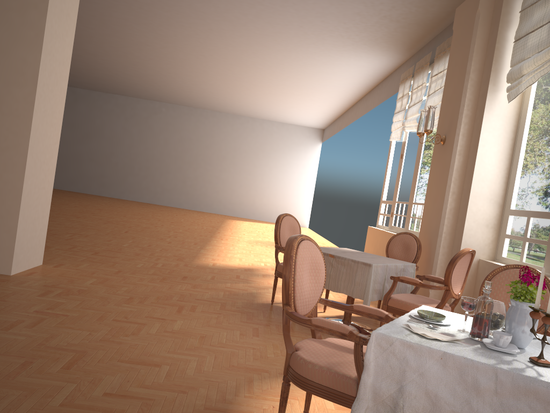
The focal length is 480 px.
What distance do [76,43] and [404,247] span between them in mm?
10134

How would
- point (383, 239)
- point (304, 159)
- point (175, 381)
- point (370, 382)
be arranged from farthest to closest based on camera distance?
point (304, 159) → point (383, 239) → point (175, 381) → point (370, 382)

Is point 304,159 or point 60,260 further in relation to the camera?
point 304,159

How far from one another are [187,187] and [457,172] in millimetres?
15110

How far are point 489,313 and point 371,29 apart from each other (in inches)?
271

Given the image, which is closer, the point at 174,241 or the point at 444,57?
the point at 444,57

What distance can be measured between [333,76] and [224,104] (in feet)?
22.1

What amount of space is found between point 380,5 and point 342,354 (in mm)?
5983

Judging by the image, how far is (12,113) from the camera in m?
4.28

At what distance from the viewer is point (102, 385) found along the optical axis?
7.98ft

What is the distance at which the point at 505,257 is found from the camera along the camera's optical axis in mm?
4430

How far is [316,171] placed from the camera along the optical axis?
19138mm

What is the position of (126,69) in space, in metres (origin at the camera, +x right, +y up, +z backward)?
(-4.26, 4.10, -13.67)

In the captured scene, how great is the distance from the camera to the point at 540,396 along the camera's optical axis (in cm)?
142

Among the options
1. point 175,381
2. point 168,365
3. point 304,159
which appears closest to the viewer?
point 175,381

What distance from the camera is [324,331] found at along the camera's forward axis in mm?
1956

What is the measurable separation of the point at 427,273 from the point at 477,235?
64 centimetres

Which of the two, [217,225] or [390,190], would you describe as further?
[217,225]

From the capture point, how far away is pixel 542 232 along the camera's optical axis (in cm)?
397

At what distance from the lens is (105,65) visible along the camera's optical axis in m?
13.6

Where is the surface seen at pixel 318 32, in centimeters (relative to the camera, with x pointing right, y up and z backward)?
(75, 312, -827)

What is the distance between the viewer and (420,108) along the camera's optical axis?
7.53 meters

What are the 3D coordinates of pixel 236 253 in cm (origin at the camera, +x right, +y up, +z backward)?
(-68, -71, -829)
